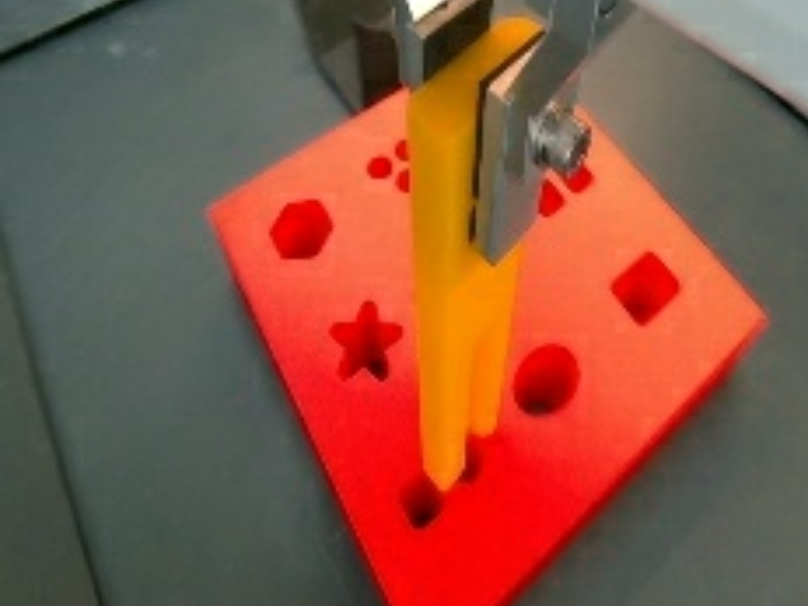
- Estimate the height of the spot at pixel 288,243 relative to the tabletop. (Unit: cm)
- It's 3.2 centimetres up.
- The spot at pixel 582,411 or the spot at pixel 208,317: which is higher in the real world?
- It's the spot at pixel 582,411.
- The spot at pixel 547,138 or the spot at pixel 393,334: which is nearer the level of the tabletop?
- It's the spot at pixel 393,334.
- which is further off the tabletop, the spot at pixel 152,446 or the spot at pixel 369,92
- The spot at pixel 369,92 is higher.
